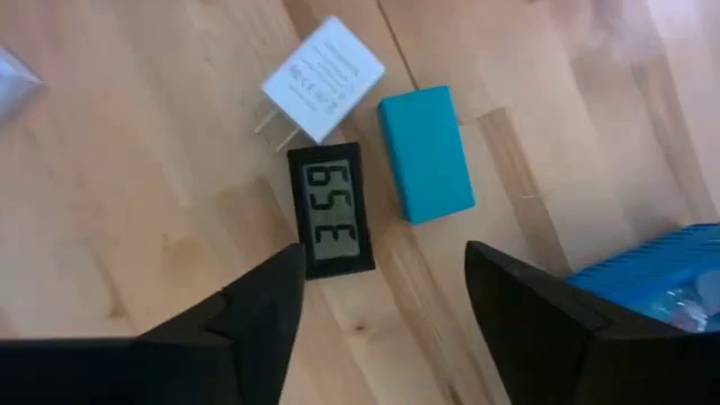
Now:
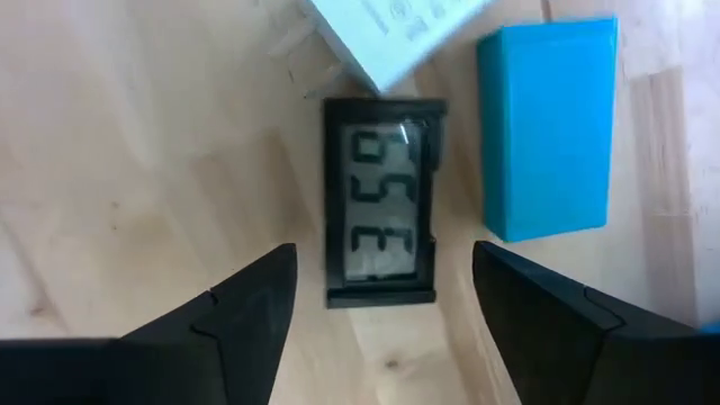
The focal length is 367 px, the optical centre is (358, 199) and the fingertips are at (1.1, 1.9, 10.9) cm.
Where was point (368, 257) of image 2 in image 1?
[328, 245]
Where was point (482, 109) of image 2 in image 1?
[386, 146]
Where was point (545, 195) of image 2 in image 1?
[430, 191]
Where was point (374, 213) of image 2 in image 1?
[327, 216]
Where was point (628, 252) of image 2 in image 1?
[505, 224]
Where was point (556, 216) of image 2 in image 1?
[440, 203]
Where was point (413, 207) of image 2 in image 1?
[351, 210]
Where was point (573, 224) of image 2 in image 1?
[453, 207]
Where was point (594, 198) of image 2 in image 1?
[462, 189]
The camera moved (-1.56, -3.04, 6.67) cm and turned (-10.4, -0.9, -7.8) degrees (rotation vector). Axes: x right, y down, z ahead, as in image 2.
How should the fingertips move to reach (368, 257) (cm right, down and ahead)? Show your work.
In image 1: (328, 245)
Lens distortion: small
With the camera's turn undone = (328, 245) rotated by (10.4, 0.9, 7.8) degrees = (333, 174)
Shift in y = 174 - 257 = -83 px
Pixels from centre = 174 - 199 = -25 px
Depth = (focal length × move down - pixels from centre × move ahead) / shift = (367 × (-3.04) - (-25) × 6.67) / (-83) = (-1115.68 - (-166.75)) / (-83) = -948.93 / (-83) = 11.4 cm
Right of the camera = (x - centre x) × depth / focal length = (368 - 358) × 11.4 / 367 = 0.3 cm
Down from the camera = (y - centre y) × depth / focal length = (257 - 199) × 11.4 / 367 = 1.8 cm
From the fingertips = (right, down, depth) - fingertips = (0.3, 1.8, 11.4) - (1.1, 1.9, 10.9) = (-0.8, -0.1, 0.5) cm
If I closed now, would that point be between the fingertips? maybe
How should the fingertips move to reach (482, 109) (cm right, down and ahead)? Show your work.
In image 1: (386, 146)
Lens distortion: small
With the camera's turn undone = (386, 146) rotated by (10.4, 0.9, 7.8) degrees = (405, 80)
Shift in x = 405 - 482 = -77 px
Pixels from centre = 405 - 358 = 47 px
Depth = (focal length × move right - pixels from centre × move ahead) / shift = (367 × (-1.56) - 47 × 6.67) / (-77) = (-572.52 - 313.49) / (-77) = -886.01 / (-77) = 11.5 cm
Right of the camera = (x - centre x) × depth / focal length = (482 - 358) × 11.5 / 367 = 3.9 cm
Down from the camera = (y - centre y) × depth / focal length = (109 - 199) × 11.5 / 367 = -2.8 cm
From the fingertips = (right, down, depth) - fingertips = (3.9, -2.8, 11.5) - (1.1, 1.9, 10.9) = (2.8, -4.7, 0.6) cm
If I closed now, would that point be between the fingertips? no
